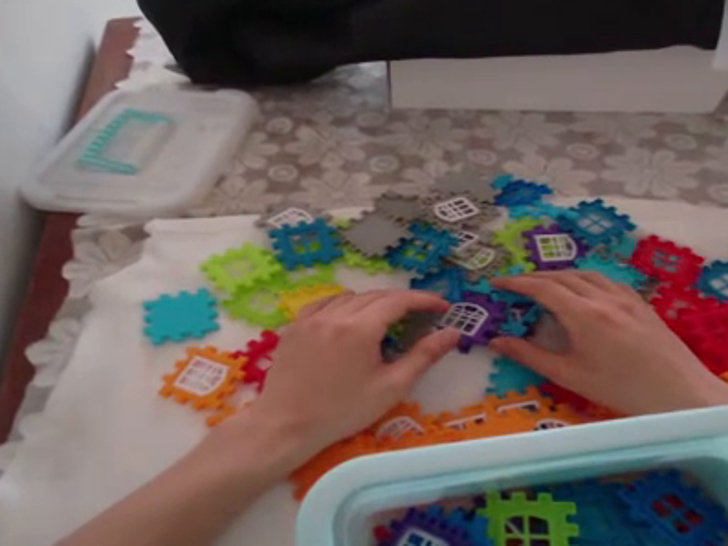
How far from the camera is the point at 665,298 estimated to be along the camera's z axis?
1.395 feet

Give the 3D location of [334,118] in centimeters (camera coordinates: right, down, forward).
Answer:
(-3.1, -22.4, 63.4)

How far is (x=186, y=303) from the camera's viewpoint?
1.450 ft

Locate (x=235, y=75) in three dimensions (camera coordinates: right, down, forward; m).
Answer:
(-0.138, -0.284, 0.632)

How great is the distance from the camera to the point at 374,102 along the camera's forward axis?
644 millimetres

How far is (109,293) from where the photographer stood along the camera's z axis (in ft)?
1.51

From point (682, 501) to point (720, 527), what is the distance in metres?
0.02

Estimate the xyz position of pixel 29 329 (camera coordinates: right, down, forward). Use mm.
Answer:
(-261, 58, 464)

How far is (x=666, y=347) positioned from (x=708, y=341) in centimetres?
8.2

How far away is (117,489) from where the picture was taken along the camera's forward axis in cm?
37.4

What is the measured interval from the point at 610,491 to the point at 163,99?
0.65 meters

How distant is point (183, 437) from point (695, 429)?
0.30 m

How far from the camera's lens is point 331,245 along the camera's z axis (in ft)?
1.56

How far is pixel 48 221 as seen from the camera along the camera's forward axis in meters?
0.56

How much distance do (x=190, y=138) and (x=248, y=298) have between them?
28.5cm

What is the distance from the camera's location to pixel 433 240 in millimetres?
465

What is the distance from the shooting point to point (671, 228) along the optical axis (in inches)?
18.53
